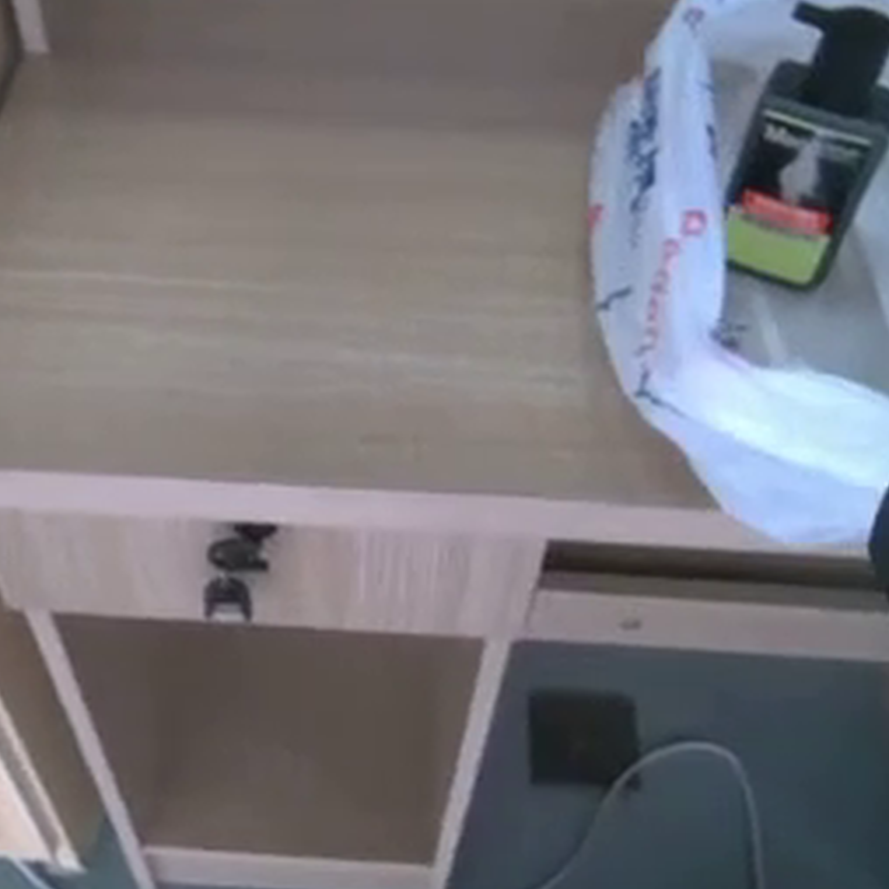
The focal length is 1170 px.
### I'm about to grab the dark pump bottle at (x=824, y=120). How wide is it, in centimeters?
5.9 centimeters

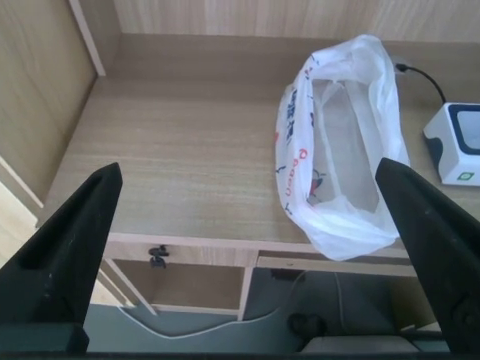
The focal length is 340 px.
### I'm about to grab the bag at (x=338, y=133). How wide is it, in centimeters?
16.8 centimeters

